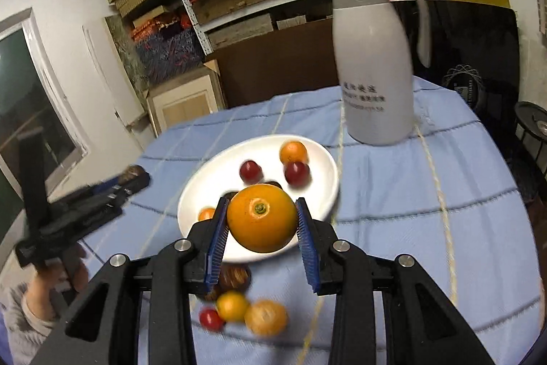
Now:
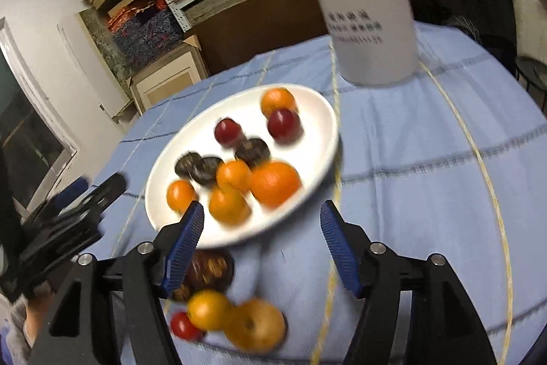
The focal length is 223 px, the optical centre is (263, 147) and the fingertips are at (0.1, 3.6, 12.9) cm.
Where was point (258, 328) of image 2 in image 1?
[270, 317]
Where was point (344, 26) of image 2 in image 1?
[355, 95]
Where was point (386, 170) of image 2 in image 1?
[369, 217]
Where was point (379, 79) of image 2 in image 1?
[376, 140]
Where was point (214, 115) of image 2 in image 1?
[236, 153]
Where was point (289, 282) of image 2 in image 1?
[292, 291]
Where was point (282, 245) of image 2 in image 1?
[289, 265]
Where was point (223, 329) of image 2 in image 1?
[244, 319]
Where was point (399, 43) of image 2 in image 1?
[397, 112]
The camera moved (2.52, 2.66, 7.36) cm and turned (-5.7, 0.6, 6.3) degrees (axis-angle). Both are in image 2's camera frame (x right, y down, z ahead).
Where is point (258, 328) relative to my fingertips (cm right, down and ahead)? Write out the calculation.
Same point in image 1: (270, 317)
Lens distortion: too large to triangulate
Depth by eye: about 11.0 cm
Right of the camera: about -0.3 cm
Down from the camera: about 11.8 cm
From the fingertips = (right, down, depth) - fingertips = (-0.3, 11.8, 11.0) - (0.1, 3.6, 12.9) = (-0.4, 8.2, -1.9) cm
Between the fingers? no
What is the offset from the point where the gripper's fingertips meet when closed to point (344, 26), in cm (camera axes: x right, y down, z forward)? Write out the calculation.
Same point in image 1: (355, 95)
Lens distortion: too large to triangulate
Depth by eye: about 24.8 cm
Right of the camera: about 10.7 cm
Down from the camera: about -15.9 cm
From the fingertips = (right, down, depth) - fingertips = (10.7, -15.9, 24.8) - (0.1, 3.6, 12.9) = (10.6, -19.5, 11.9) cm
Between the fingers? no
